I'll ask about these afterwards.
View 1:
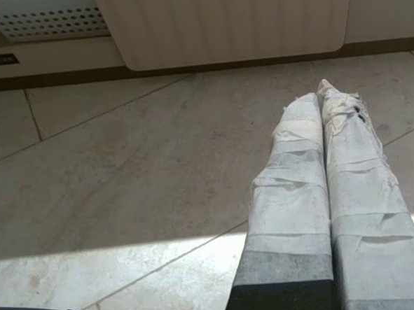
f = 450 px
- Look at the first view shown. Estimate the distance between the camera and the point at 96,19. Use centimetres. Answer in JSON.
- {"value_cm": 85.5}
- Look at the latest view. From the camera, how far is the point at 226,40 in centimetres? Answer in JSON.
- {"value_cm": 79.5}
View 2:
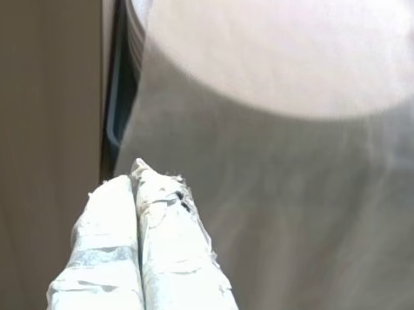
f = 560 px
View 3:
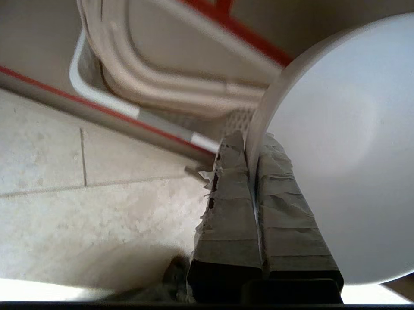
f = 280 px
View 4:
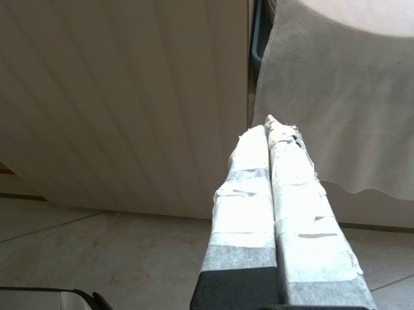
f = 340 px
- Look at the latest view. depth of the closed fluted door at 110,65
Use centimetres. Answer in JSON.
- {"value_cm": 33.1}
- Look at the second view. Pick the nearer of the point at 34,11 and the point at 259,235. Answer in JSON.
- {"value": "point at 34,11"}
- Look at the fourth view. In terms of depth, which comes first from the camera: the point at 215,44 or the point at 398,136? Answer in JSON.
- {"value": "point at 215,44"}
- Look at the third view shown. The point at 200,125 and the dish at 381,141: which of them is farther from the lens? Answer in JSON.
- {"value": "point at 200,125"}
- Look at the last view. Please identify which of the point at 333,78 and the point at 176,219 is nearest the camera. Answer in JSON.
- {"value": "point at 333,78"}
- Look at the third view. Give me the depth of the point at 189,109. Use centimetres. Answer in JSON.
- {"value_cm": 39.3}
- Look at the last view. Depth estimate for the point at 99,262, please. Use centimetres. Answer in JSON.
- {"value_cm": 70.9}
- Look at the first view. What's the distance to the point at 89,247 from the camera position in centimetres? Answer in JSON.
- {"value_cm": 76.4}
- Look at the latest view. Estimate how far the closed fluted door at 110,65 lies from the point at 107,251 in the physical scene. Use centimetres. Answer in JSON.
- {"value_cm": 49.5}
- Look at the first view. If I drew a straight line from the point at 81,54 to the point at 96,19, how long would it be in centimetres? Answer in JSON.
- {"value_cm": 7.0}
